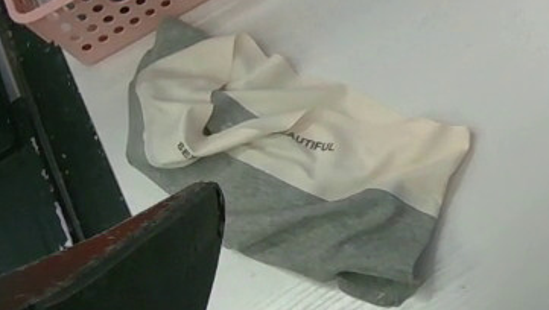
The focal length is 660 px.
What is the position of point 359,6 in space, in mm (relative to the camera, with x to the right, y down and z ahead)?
(71, -122, 534)

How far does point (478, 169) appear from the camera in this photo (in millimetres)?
441

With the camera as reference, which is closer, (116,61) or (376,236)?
(376,236)

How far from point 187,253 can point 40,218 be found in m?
0.443

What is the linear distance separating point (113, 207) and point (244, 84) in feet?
0.450

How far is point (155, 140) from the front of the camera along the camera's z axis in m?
0.503

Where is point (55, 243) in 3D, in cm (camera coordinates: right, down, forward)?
(-15.7, 6.5, 53.3)

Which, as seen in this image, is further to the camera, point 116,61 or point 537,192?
point 116,61

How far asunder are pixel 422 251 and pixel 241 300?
12.7cm

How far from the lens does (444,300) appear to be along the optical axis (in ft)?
1.355

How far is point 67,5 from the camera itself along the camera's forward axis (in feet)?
1.759

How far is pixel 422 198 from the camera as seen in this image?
0.435 meters

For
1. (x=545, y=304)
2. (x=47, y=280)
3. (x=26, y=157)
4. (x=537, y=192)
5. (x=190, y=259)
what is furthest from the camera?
(x=26, y=157)

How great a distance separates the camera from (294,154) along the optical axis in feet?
1.551

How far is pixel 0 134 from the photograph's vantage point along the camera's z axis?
58.7 centimetres

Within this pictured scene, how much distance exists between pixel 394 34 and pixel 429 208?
15.5cm

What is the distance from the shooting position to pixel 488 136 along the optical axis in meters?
0.448

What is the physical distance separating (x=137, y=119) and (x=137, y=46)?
0.077m

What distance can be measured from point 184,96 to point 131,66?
0.349ft

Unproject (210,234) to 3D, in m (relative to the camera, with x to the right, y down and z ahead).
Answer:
(-0.013, 0.017, 0.148)

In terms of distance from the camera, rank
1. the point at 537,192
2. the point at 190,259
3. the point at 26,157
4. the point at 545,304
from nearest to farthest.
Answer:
1. the point at 190,259
2. the point at 545,304
3. the point at 537,192
4. the point at 26,157

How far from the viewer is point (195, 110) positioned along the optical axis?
0.486 m

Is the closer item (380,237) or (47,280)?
(47,280)
